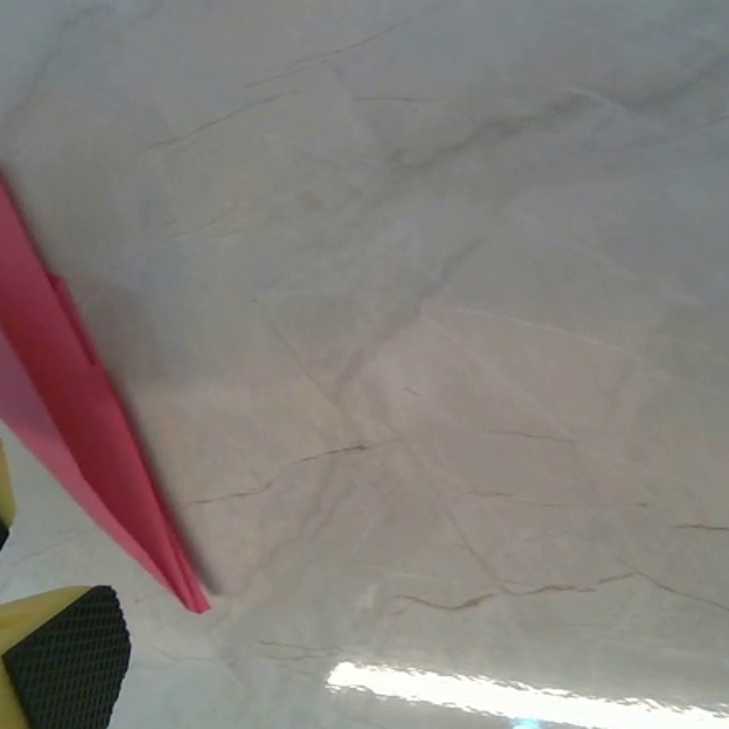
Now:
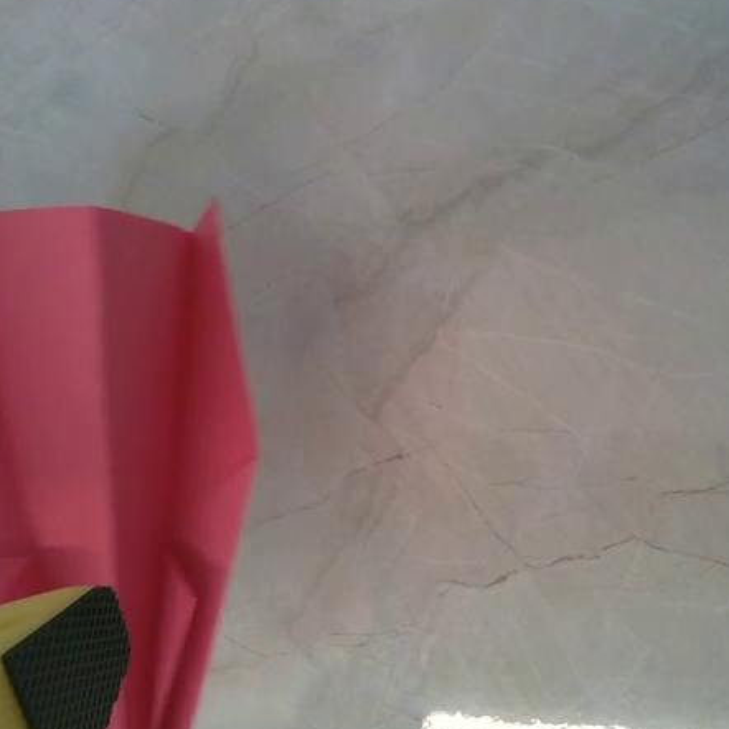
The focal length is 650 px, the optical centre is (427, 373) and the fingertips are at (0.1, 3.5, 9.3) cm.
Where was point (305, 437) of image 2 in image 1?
[246, 412]
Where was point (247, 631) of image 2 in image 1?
[158, 629]
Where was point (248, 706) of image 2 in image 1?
[151, 713]
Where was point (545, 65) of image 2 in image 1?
out of view
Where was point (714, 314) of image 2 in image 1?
out of view
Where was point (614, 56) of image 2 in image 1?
out of view
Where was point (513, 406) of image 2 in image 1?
[508, 404]
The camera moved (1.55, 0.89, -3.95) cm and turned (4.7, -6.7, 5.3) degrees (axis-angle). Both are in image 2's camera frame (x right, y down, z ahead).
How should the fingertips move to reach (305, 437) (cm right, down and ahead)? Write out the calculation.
Match in image 1: (246, 412)
Lens distortion: small
Corrected for the turn = (246, 412) rotated by (-4.7, 6.7, -5.3) degrees = (331, 477)
Shift in y = 477 - 437 = 40 px
Pixels from centre = 477 - 373 = 104 px
Depth = (focal length * move down - pixels from centre * move ahead) / shift = (650 * 0.89 - 104 * (-3.95)) / 40 = (578.5 - (-410.8)) / 40 = 989.3 / 40 = 24.7 cm
Right of the camera = (x - centre x) * depth / focal length = (305 - 427) * 24.7 / 650 = -4.6 cm
Down from the camera = (y - centre y) * depth / focal length = (437 - 373) * 24.7 / 650 = 2.4 cm
Offset = (right, down, depth) - fingertips = (-4.6, 2.4, 24.7) - (0.1, 3.5, 9.3) = (-4.7, -1.1, 15.4) cm
Between the fingers? no
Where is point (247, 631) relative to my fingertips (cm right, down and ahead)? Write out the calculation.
Match in image 1: (158, 629)
Lens distortion: small
Corrected for the turn = (158, 629) rotated by (-4.7, 6.7, -5.3) degrees = (262, 702)
Shift in y = 702 - 631 = 71 px
Pixels from centre = 702 - 373 = 329 px
Depth = (focal length * move down - pixels from centre * move ahead) / shift = (650 * 0.89 - 329 * (-3.95)) / 71 = (578.5 - (-1299.55)) / 71 = 1878.05 / 71 = 26.5 cm
Right of the camera = (x - centre x) * depth / focal length = (247 - 427) * 26.5 / 650 = -7.3 cm
Down from the camera = (y - centre y) * depth / focal length = (631 - 373) * 26.5 / 650 = 10.5 cm
Offset = (right, down, depth) - fingertips = (-7.3, 10.5, 26.5) - (0.1, 3.5, 9.3) = (-7.4, 7.0, 17.2) cm
Between the fingers? no
